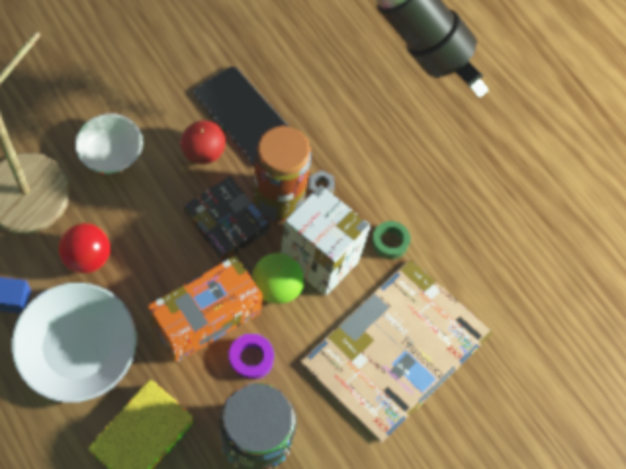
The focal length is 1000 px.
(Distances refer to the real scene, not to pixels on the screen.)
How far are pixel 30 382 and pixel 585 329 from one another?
710 millimetres

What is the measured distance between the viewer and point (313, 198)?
4.073 feet

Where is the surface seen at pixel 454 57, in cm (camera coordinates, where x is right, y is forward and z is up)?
(15.5, 114.7, 19.7)

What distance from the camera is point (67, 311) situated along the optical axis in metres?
1.28

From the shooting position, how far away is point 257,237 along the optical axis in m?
1.34

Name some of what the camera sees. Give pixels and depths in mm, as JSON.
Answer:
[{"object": "book", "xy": [396, 350], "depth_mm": 1290}, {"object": "phone", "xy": [239, 110], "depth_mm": 1415}, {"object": "jar", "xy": [280, 172], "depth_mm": 1228}]

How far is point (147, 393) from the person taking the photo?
4.007 ft

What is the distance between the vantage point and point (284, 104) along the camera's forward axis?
1.43 metres

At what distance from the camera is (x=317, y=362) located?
1274 mm

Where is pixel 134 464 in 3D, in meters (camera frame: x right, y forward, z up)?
(-0.216, 1.185, -0.278)

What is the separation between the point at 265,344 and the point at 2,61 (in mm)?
581

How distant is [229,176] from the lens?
1.35m

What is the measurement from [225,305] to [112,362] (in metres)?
0.17

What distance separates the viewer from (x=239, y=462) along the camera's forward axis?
117.9cm
